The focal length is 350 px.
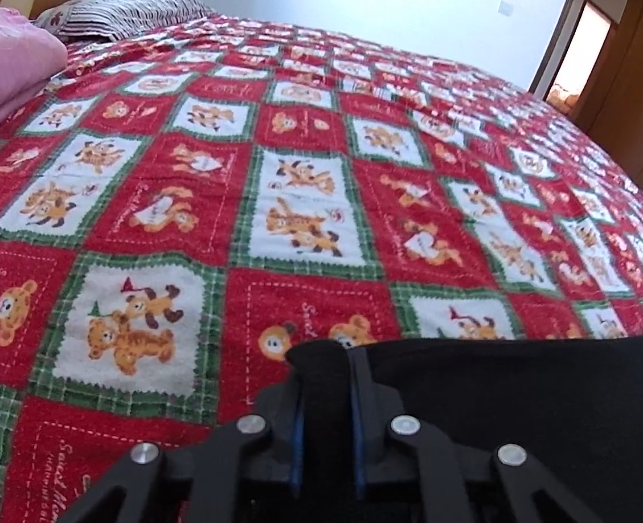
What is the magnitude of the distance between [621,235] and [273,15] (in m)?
2.04

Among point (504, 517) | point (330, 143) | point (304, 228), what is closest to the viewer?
point (504, 517)

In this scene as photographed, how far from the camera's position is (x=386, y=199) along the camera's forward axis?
289mm

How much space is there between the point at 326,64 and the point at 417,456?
67.8 centimetres

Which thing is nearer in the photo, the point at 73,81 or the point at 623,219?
the point at 73,81

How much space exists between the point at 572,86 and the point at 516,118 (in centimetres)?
402.5

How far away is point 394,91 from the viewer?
57.2cm

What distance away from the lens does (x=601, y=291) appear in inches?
11.39

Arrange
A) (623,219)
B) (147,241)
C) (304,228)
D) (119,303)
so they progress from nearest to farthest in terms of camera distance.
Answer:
1. (119,303)
2. (147,241)
3. (304,228)
4. (623,219)

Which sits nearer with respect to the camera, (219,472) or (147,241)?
(219,472)

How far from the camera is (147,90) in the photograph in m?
0.36

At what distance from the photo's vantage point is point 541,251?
12.16 inches

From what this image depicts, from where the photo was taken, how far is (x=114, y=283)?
16.8 centimetres

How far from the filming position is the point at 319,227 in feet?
0.79

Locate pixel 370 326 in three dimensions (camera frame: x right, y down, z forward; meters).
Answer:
(0.027, 0.035, 0.188)

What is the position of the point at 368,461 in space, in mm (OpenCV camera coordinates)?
(10, 45, 68)

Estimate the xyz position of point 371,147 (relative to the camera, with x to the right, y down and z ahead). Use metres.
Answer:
(0.053, -0.120, 0.354)

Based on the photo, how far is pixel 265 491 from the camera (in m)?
0.06

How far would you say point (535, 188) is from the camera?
1.409 feet

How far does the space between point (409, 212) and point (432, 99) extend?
0.43m

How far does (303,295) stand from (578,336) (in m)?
0.23

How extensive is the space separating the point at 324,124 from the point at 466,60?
2148 mm

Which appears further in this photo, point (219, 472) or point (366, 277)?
point (366, 277)
